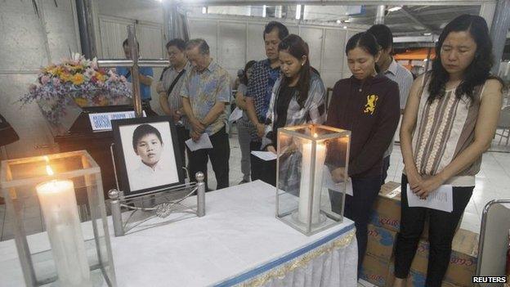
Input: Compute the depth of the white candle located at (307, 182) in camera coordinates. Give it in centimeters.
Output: 133.9 cm
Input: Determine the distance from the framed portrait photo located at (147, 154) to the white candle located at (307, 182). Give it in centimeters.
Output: 61.5 cm
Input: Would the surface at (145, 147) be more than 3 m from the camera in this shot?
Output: No
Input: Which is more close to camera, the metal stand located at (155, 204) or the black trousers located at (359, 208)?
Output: The metal stand
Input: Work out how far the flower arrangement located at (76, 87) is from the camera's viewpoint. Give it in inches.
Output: 91.5 in
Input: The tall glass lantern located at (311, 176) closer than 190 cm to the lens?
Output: Yes
